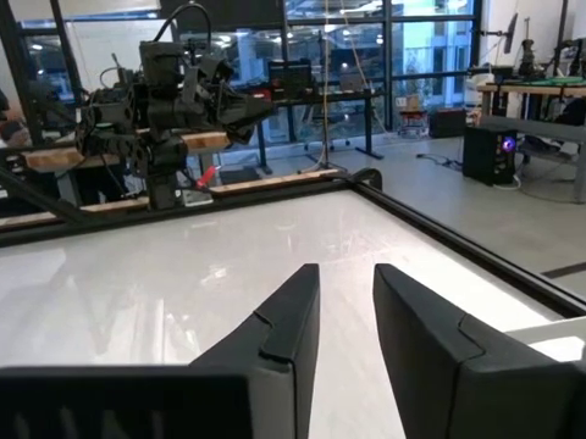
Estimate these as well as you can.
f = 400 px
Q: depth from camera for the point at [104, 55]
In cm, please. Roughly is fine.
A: Roughly 341 centimeters.
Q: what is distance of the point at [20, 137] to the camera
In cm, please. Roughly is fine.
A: Approximately 178 centimeters.
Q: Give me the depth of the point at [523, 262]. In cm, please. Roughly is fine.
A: Roughly 214 centimeters.
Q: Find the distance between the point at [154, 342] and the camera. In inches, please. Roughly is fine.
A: I'd say 16 inches.
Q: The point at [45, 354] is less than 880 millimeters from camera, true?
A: Yes.
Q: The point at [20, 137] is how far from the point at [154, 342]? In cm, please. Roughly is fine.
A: The distance is about 179 centimeters.
